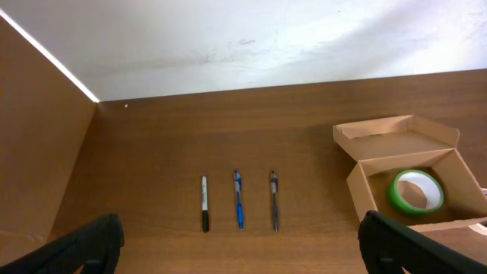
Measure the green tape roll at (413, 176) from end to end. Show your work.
Real size ≈ 9.7 cm
Edge pixels: (415, 170), (415, 216)
Size in pixels = 216 - 170 = 46 px
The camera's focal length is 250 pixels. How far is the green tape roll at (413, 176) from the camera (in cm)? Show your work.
Distance from the camera = focal length * real size / size in pixels = 250 * 9.7 / 46 = 52.7 cm
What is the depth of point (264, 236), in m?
0.54
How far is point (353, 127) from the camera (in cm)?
61.0
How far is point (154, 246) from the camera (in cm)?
56.2
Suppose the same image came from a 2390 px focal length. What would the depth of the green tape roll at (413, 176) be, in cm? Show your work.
Distance from the camera = focal length * real size / size in pixels = 2390 * 9.7 / 46 = 504.0 cm
